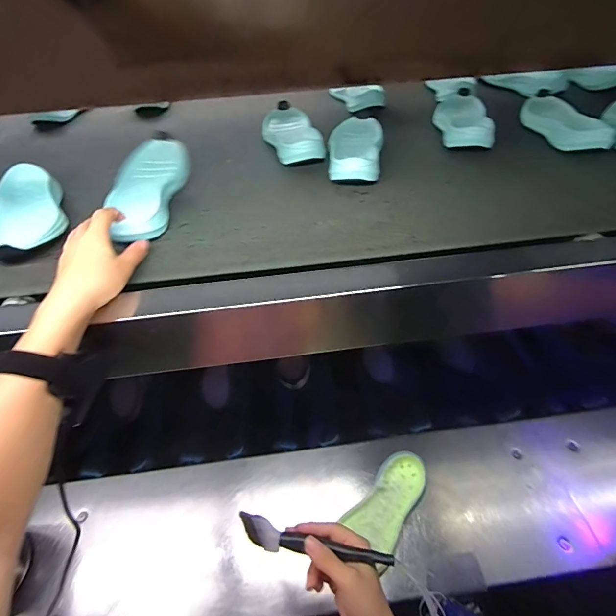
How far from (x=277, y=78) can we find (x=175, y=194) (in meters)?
0.434

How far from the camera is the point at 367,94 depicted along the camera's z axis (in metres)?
0.695

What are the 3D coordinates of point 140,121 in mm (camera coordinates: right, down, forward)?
(-350, -391, 752)

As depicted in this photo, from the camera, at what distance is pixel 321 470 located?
65.3 cm

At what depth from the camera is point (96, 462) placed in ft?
2.461

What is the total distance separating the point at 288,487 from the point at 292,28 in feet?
2.194

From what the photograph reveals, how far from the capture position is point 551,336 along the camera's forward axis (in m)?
0.828

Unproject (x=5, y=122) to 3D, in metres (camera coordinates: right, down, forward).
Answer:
(-0.632, -0.388, 0.749)

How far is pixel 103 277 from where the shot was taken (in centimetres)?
34.7

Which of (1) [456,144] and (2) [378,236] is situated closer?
(2) [378,236]

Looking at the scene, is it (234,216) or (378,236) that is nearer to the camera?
(378,236)

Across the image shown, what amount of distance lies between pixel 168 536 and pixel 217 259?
506mm

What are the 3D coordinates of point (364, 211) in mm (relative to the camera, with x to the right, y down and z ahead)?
(75, -129, 478)

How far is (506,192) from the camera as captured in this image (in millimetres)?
486

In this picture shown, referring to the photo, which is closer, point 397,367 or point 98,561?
point 98,561

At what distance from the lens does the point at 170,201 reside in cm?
50.2

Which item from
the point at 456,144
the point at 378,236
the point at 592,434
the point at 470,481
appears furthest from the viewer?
the point at 592,434

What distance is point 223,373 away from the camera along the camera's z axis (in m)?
0.808

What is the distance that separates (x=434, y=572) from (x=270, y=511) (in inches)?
10.71

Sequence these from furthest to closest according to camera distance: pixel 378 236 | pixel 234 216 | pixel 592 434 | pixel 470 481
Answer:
pixel 592 434 → pixel 470 481 → pixel 234 216 → pixel 378 236

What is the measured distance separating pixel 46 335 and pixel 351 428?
61.6cm

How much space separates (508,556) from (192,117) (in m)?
0.993

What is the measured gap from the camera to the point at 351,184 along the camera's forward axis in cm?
52.7
